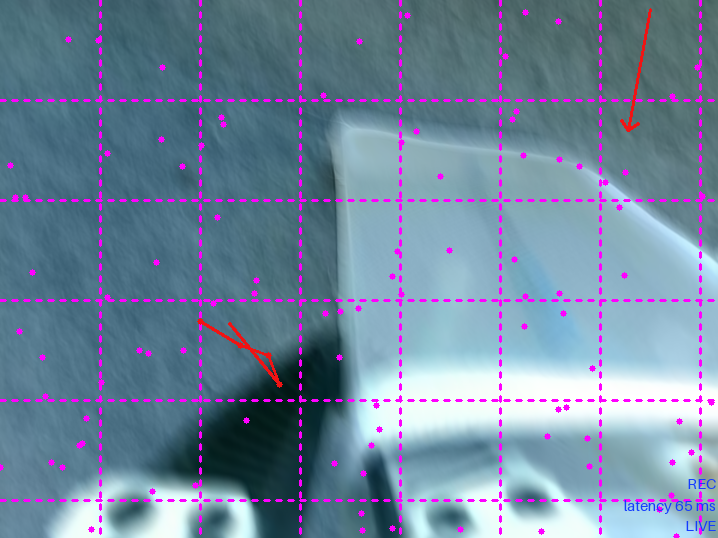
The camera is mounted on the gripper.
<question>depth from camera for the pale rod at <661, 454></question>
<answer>3.8 in</answer>
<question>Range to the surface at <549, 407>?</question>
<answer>4.0 in</answer>
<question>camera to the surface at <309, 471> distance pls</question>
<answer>4.0 in</answer>
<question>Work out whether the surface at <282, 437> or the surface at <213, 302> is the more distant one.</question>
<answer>the surface at <213, 302></answer>
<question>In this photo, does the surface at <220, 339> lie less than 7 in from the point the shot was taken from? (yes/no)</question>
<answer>no</answer>
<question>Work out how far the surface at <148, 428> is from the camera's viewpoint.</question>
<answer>10.6 in</answer>
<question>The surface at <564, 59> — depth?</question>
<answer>11.4 in</answer>
